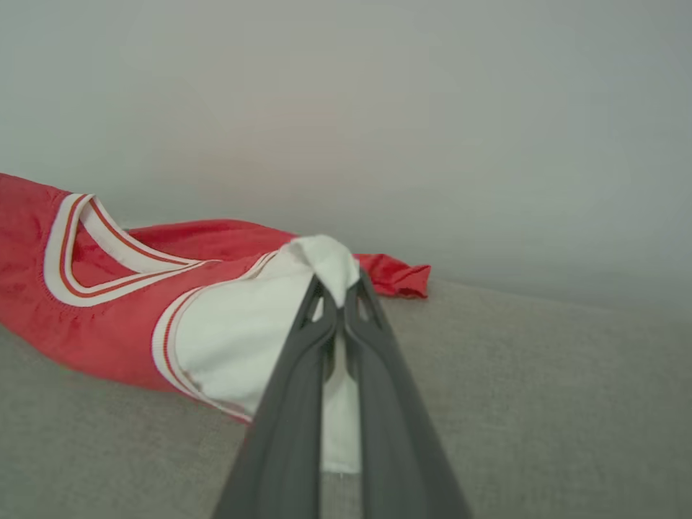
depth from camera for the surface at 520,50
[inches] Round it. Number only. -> 12
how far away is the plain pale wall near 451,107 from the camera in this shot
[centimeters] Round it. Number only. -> 34
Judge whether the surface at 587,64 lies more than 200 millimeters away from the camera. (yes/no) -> Yes.
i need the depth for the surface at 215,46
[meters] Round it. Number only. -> 0.35
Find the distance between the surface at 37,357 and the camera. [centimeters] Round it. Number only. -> 25
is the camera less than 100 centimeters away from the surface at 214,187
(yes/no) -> Yes.
